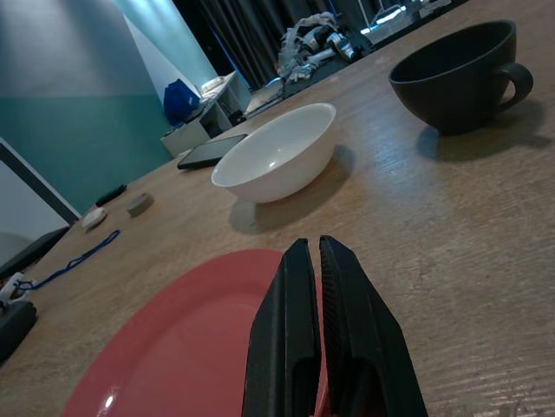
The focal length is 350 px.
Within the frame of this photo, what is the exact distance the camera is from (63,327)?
16.69 inches

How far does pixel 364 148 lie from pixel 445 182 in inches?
4.89

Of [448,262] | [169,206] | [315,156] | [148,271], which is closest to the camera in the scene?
[448,262]

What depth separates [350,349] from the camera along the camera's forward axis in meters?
0.07

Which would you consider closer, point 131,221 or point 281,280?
point 281,280

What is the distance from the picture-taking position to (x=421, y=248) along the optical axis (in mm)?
233

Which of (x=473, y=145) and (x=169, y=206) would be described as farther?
(x=169, y=206)

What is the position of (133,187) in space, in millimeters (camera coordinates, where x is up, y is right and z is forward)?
(54, -346, 840)

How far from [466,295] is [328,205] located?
160 mm

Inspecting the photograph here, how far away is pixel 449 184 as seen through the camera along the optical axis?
0.886ft

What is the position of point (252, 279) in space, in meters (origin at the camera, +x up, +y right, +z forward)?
(-0.056, -0.021, 0.287)

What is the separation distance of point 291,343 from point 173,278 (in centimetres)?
33.1

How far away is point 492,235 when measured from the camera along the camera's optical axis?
0.21 m

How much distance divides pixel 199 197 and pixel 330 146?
0.25 m

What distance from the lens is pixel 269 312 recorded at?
0.253ft

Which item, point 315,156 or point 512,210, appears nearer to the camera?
point 512,210

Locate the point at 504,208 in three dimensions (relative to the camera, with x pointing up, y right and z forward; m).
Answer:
(0.001, 0.142, 0.225)

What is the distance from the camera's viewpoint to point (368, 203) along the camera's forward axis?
30.2 cm

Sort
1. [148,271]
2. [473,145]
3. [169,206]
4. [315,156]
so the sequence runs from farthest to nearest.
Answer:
[169,206], [148,271], [315,156], [473,145]

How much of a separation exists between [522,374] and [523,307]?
0.112 feet

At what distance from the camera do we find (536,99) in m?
0.30

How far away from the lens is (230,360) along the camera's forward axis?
0.782ft

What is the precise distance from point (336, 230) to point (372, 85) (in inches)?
13.17
